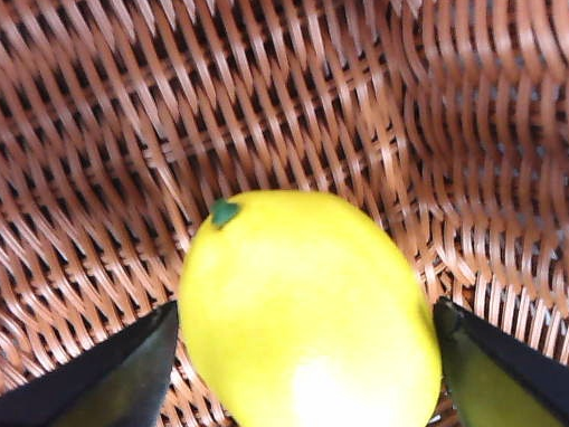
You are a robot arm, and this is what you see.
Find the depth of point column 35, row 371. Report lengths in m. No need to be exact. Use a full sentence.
Point column 35, row 371 lies at roughly 0.17 meters from the camera.

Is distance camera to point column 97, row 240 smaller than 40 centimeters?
yes

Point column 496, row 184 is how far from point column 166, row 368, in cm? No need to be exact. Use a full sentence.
A straight line from point column 166, row 368 to point column 496, row 184 would be 10 centimeters long.

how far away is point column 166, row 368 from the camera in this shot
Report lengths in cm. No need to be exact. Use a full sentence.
The camera sees point column 166, row 368 at a depth of 12 centimeters.

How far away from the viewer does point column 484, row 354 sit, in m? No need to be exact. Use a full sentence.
The z-distance from the camera to point column 484, row 354 is 0.10 meters.

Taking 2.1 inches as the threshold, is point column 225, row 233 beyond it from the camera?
yes

